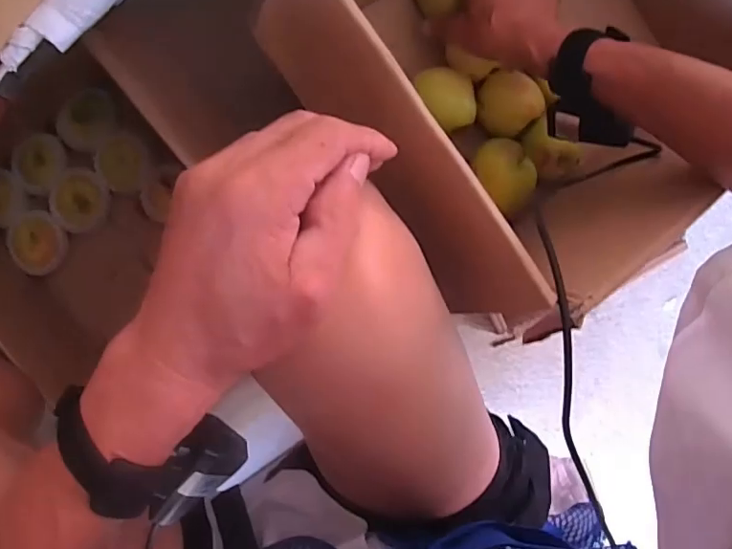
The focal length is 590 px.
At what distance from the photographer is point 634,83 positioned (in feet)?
1.138

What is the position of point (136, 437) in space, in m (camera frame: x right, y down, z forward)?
(-0.102, 0.074, 0.243)

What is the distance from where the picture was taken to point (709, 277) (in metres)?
0.299

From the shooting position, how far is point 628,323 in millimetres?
870

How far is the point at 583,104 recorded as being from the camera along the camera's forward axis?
15.91 inches

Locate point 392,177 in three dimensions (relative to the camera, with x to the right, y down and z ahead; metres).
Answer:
(0.015, -0.054, 0.327)

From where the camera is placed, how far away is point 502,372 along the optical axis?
2.750 ft

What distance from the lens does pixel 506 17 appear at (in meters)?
0.415

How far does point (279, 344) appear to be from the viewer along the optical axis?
9.55 inches

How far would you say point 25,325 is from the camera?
67.3 centimetres

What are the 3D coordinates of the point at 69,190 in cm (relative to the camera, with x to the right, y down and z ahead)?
(-37.4, -10.7, 67.1)

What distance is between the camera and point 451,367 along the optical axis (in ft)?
1.039
